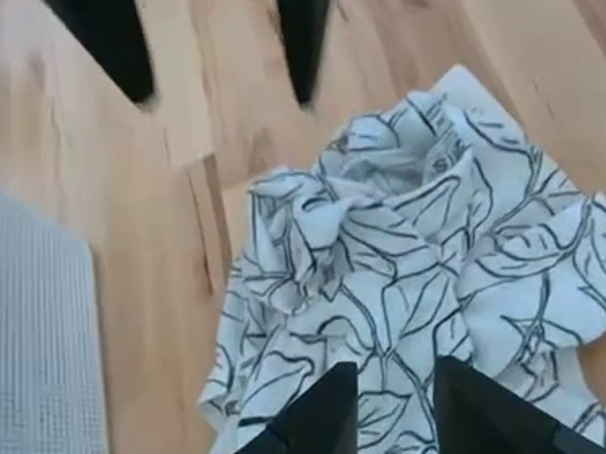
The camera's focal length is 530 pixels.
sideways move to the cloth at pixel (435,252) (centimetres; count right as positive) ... +2.4
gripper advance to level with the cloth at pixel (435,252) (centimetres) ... 12.2
